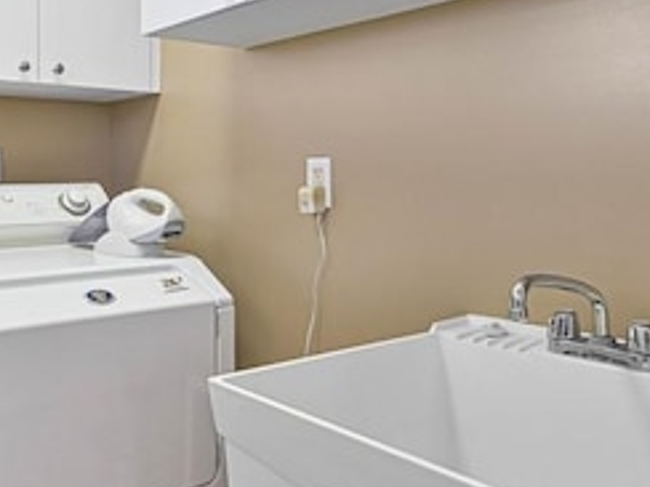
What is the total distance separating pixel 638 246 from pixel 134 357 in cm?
97

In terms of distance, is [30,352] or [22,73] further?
[22,73]

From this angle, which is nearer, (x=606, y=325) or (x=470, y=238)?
(x=606, y=325)

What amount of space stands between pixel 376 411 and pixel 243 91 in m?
1.03

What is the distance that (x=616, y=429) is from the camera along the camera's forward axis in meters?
1.22

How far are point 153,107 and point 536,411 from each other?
1.48 m

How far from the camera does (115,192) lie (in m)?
2.41

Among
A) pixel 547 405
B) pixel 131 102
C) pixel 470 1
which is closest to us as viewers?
pixel 547 405

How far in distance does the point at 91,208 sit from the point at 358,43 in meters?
0.97

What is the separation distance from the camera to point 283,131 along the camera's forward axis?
1.87 meters

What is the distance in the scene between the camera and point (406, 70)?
64.5 inches

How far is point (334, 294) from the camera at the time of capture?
5.93 feet

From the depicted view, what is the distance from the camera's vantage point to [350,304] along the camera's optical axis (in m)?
1.78

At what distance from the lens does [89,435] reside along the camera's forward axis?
1.42m

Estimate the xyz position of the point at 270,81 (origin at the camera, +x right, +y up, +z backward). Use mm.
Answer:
(-164, 451, -1892)

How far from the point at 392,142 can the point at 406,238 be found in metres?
0.22

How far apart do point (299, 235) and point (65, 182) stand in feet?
3.06

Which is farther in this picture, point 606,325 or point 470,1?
point 470,1

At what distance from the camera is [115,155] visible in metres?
2.41

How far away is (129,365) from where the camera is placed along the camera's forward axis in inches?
58.3

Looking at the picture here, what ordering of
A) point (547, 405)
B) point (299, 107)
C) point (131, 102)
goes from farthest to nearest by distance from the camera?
1. point (131, 102)
2. point (299, 107)
3. point (547, 405)

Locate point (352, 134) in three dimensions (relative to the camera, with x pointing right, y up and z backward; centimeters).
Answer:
(5, 27, -174)

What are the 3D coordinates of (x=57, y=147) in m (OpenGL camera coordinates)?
(-0.94, 0.34, -2.24)
